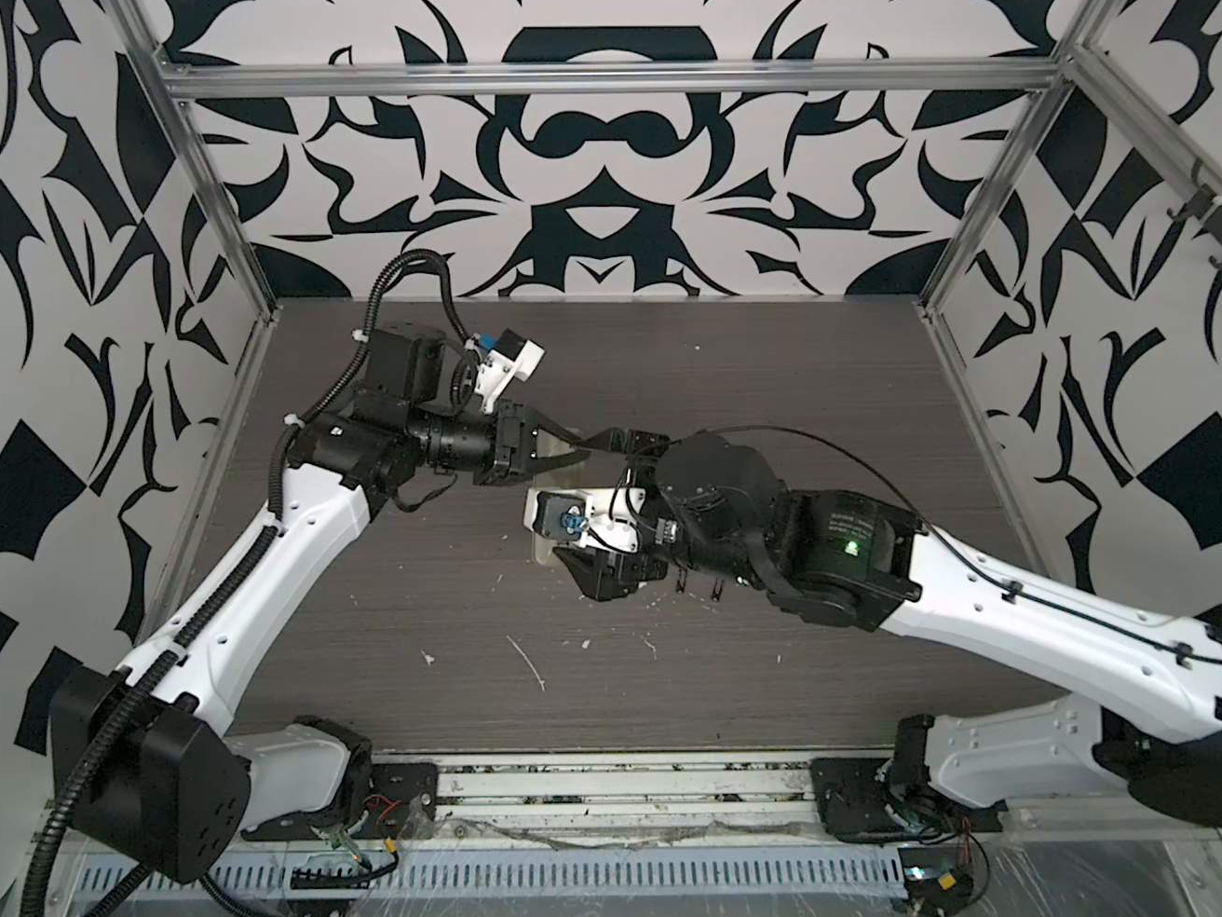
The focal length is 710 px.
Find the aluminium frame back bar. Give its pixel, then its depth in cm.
(185, 81), 94.3 cm
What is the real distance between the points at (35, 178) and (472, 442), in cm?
56.7
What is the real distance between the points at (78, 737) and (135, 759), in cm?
4.0
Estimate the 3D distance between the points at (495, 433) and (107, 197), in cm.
64.1
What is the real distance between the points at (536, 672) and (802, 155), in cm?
82.3
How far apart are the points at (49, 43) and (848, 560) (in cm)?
93.8
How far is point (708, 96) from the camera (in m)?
1.000
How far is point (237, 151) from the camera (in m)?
1.040
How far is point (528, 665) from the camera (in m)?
0.845
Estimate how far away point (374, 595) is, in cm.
90.2
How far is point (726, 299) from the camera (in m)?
1.275
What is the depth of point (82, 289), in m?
0.823
